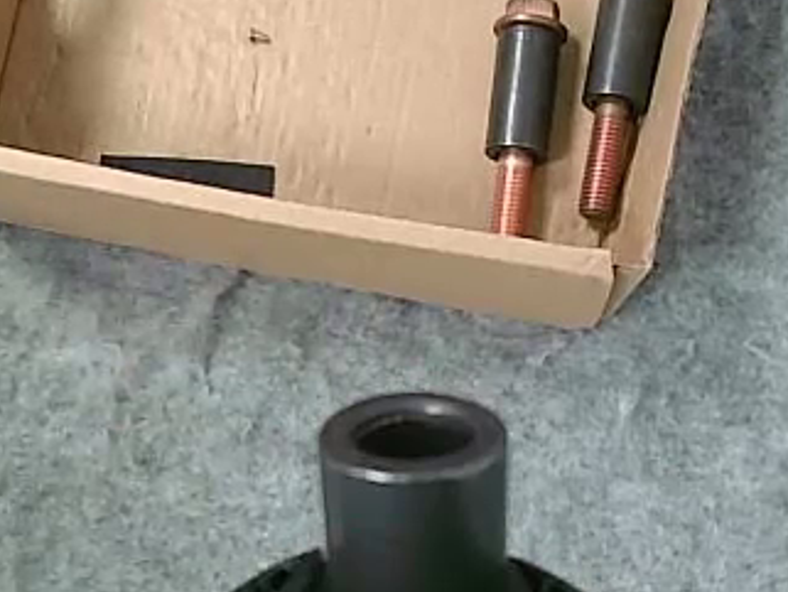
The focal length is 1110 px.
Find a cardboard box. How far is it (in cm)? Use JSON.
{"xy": [212, 232], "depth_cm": 27.7}
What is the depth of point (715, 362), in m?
0.314
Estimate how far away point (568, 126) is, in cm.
32.0
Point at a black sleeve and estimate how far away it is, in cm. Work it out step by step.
Position in the image: (418, 492)
Opposite edges: (330, 579), (504, 579)
Span in pixels = 504 - 330 = 174 px
True span ~ 2.0 cm
Distance = focal length * true span / span in pixels = 1110 * 2.0 / 174 = 12.8 cm
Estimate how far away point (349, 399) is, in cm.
31.5
